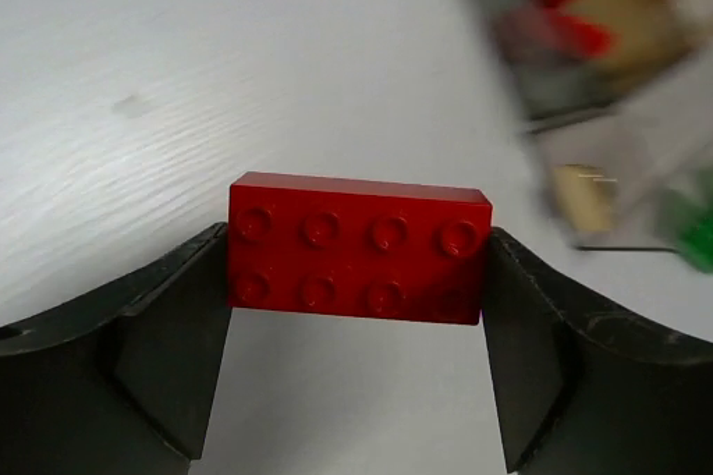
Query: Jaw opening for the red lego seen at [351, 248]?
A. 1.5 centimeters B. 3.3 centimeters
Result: B
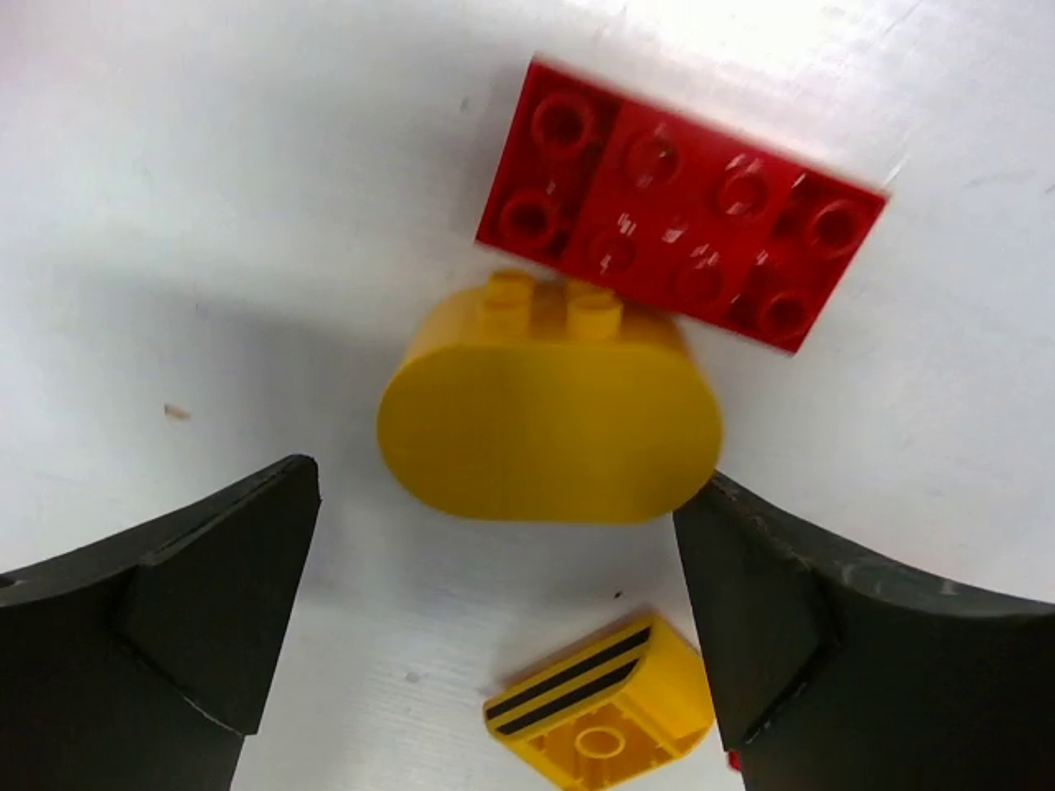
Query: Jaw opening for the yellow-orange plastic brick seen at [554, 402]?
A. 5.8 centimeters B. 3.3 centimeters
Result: A
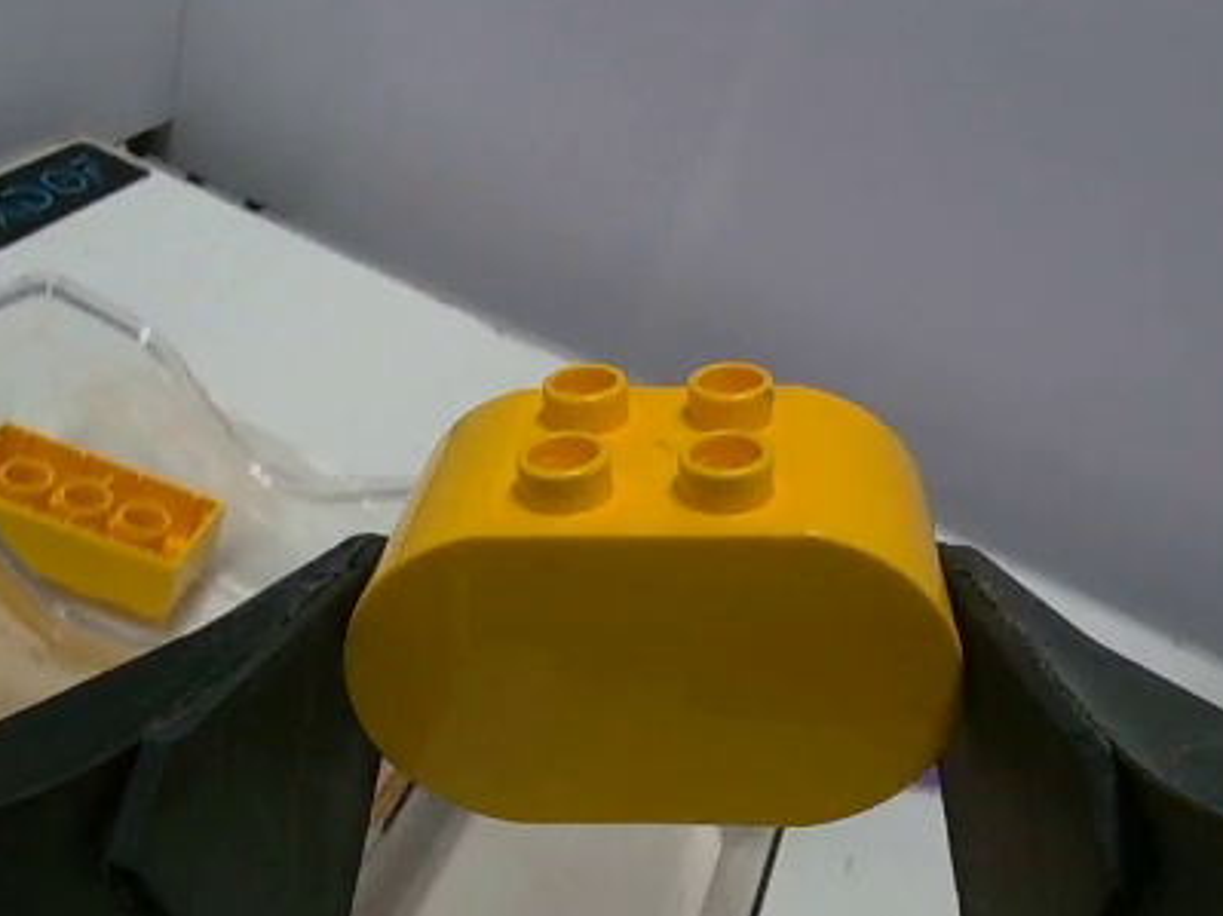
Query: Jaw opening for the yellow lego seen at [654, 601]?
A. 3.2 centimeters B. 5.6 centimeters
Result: B
